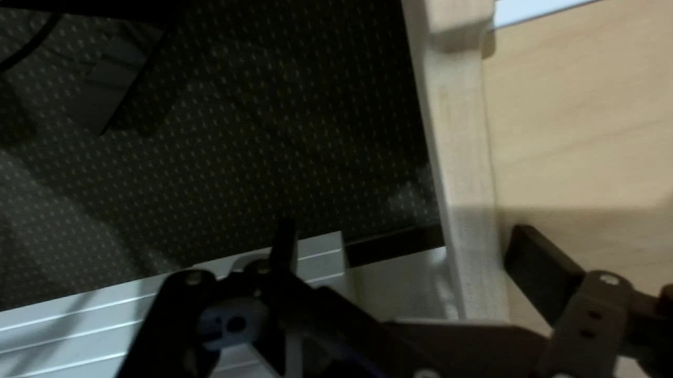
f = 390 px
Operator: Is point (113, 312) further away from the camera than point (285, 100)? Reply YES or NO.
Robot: NO
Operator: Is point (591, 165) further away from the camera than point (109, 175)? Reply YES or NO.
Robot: NO
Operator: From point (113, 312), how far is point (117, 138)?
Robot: 38.0 cm
